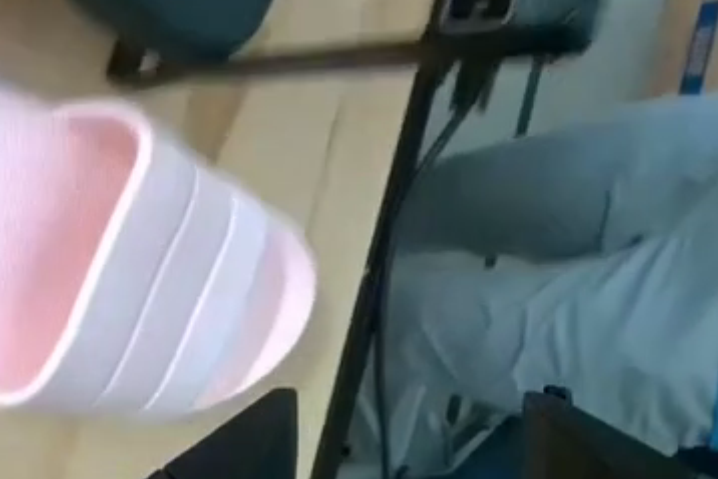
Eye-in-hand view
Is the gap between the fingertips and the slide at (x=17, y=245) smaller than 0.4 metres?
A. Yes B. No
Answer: A. Yes
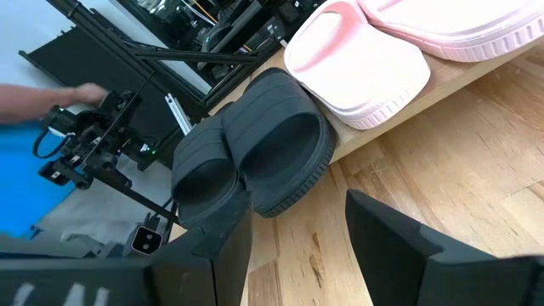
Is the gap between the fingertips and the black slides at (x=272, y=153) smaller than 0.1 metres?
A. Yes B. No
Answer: B. No
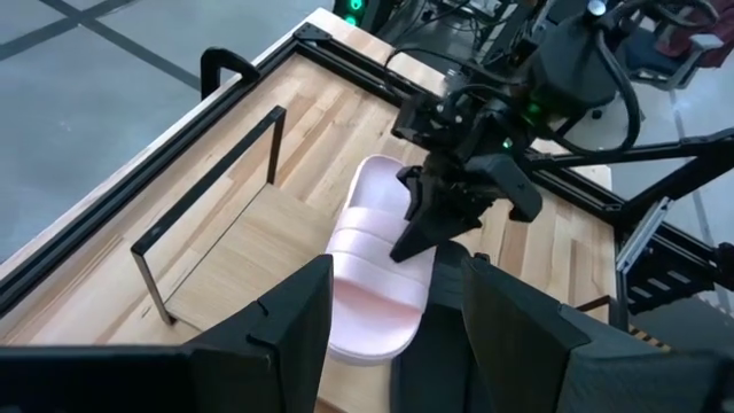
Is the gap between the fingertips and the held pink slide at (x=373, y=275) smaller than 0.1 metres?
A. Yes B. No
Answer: B. No
